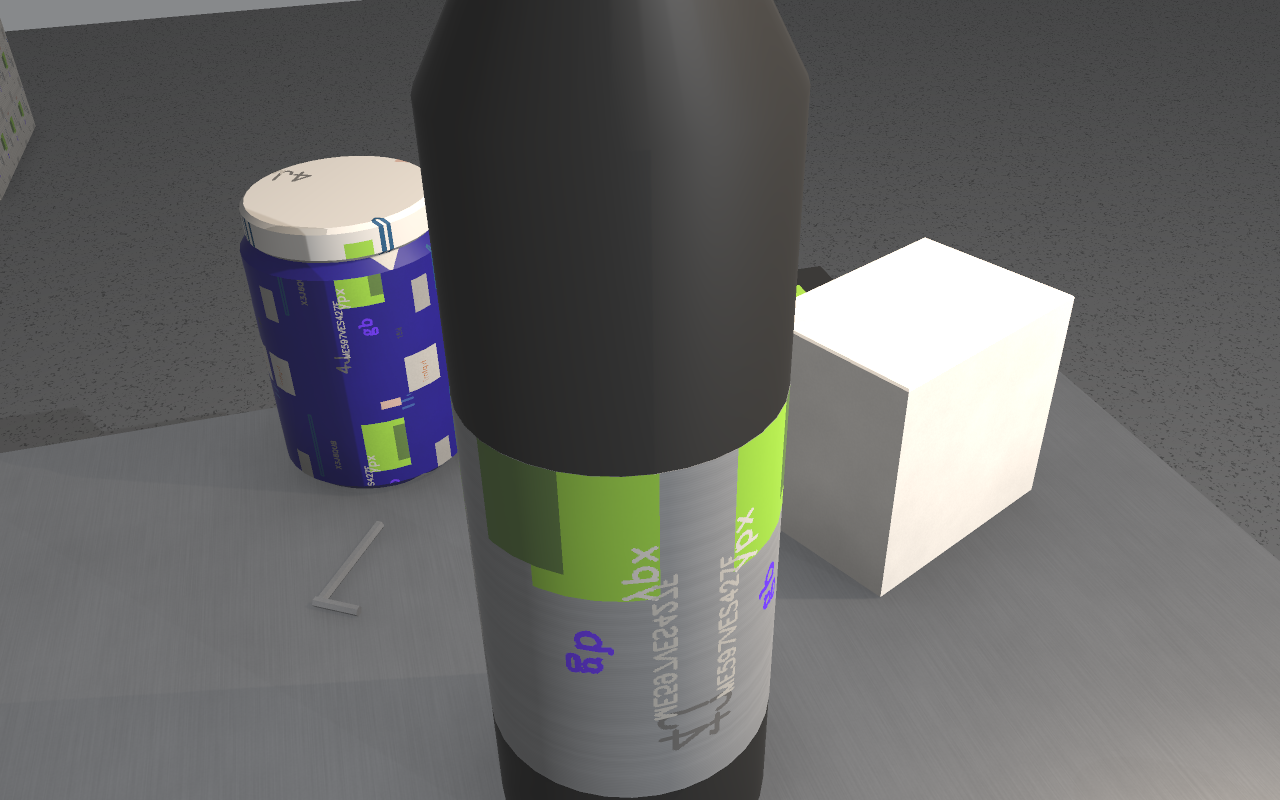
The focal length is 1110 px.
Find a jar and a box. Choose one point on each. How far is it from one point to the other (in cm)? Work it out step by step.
Jar: at (350, 318), depth: about 44.9 cm
Box: at (915, 406), depth: about 39.3 cm
Gap across the image: about 21.7 cm
Depth gap = 44.9 - 39.3 = 5.6 cm
Straight-line distance = sqrt(gap across the image^2 + depth gap^2) = sqrt(21.7^2 + 5.6^2) = 22.4 cm
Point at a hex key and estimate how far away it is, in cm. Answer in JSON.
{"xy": [342, 573], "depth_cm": 45.2}
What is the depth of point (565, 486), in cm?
25.7
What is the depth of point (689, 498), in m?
0.261
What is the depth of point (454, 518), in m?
0.485
